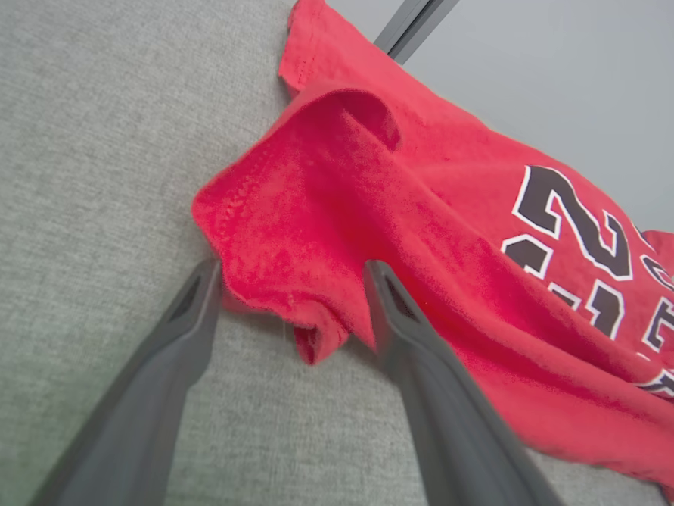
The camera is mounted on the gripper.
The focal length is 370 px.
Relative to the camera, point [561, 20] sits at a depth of 54 cm.
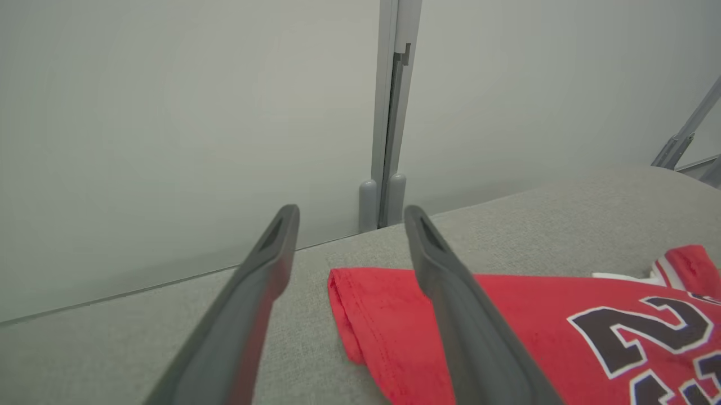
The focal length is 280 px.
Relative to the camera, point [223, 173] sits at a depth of 49 cm.
